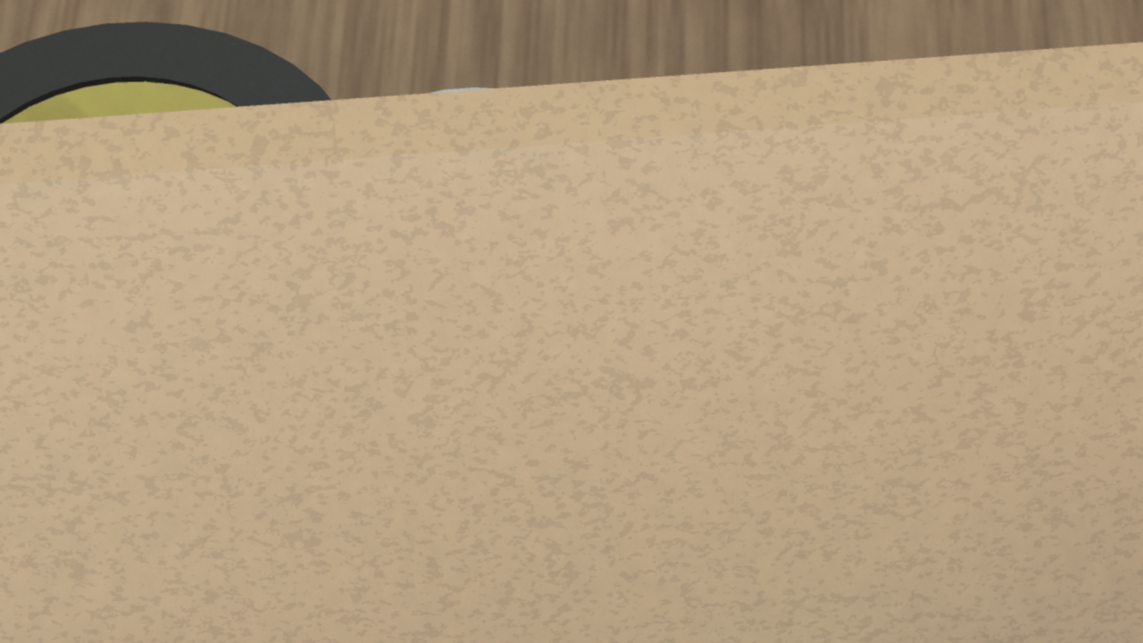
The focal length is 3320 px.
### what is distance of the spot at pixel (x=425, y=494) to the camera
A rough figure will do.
Approximately 0.58 m.

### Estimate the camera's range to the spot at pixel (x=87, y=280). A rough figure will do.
Approximately 0.53 m.

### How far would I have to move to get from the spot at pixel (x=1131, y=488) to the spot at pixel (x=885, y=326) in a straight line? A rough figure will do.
Approximately 0.07 m.

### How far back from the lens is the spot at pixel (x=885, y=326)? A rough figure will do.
Approximately 0.56 m.

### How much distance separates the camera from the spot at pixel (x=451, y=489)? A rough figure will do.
Approximately 0.58 m.

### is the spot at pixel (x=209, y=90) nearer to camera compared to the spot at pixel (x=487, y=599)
No.

